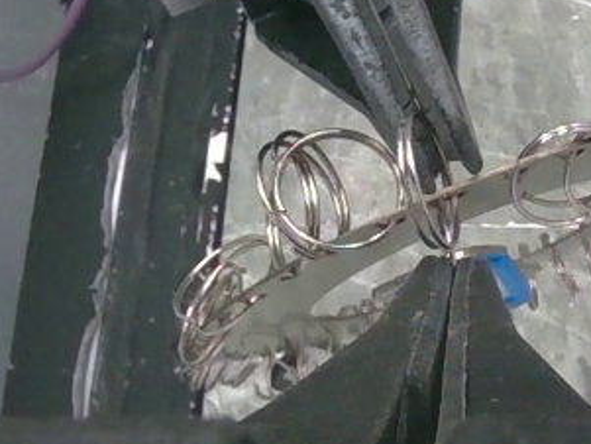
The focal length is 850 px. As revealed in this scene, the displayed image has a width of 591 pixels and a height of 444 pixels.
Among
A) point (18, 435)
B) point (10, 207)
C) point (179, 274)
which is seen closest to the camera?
point (18, 435)

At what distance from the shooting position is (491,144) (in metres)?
0.479

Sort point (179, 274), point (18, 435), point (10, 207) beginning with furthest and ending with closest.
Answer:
point (10, 207)
point (179, 274)
point (18, 435)

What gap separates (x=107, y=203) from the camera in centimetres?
54.8

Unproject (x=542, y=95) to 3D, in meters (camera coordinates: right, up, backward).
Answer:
(0.142, 0.073, -0.473)

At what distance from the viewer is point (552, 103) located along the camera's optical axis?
1.544ft

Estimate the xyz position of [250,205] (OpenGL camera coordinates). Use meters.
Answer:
(-0.024, 0.010, -0.522)

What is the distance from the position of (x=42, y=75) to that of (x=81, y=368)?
0.618 feet

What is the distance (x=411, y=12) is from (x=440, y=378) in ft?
0.230

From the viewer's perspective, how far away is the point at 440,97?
0.462 ft

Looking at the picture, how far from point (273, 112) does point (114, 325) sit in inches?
6.04

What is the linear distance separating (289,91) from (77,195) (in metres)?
0.143

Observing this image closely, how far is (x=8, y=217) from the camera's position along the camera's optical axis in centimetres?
57.0

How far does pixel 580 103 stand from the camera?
1.525 ft

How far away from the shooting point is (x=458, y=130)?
14.1 cm

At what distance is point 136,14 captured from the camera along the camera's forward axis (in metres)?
0.570

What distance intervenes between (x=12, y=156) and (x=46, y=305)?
0.099 metres

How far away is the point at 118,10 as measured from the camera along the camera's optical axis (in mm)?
574

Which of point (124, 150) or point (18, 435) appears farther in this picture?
point (124, 150)

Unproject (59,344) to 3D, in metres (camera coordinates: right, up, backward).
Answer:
(-0.131, -0.070, -0.539)

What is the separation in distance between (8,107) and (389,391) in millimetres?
541

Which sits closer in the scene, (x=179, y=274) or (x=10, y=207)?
(x=179, y=274)

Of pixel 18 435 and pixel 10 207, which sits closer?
pixel 18 435
